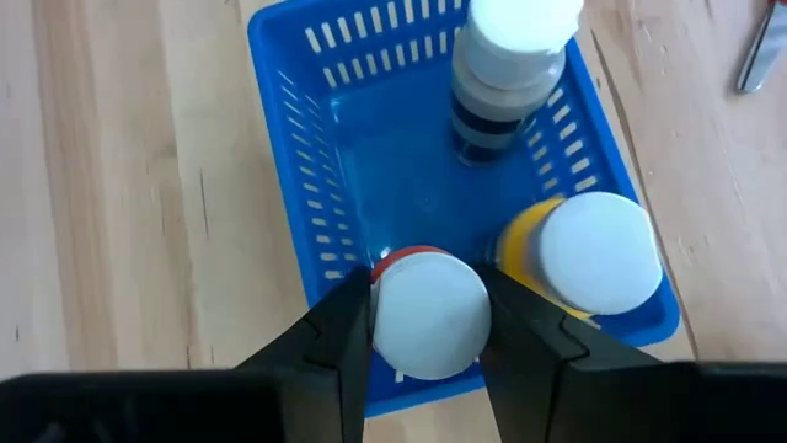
Would the bottle at pixel x=514, y=36 be right of centre in a horizontally flipped copy of this image?
A) yes
B) no
B
If objects in the photo were listed from top to bottom, which of the white cap at pixel x=433, y=324 or the bottle at pixel x=514, y=36 would come later?
A) the bottle
B) the white cap
B
If the picture were mirrored top-to-bottom, would the bottle at pixel x=514, y=36 then sit nearer the top edge than the white cap at pixel x=433, y=324?
A) yes
B) no
B
